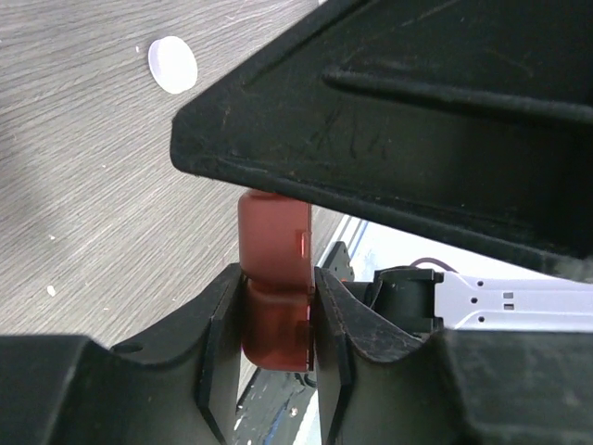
Ranking the spot at pixel [479, 139] and the spot at pixel [284, 382] by distance from the camera, which comes out farther? Answer: The spot at pixel [284, 382]
Compute the depth of the spot at pixel [397, 190] in camera coordinates. Answer in centimeters. Answer: 7.8 centimeters
How far off is the spot at pixel [124, 23] from the spot at pixel [284, 382], in centimeters? Answer: 35.9 centimeters
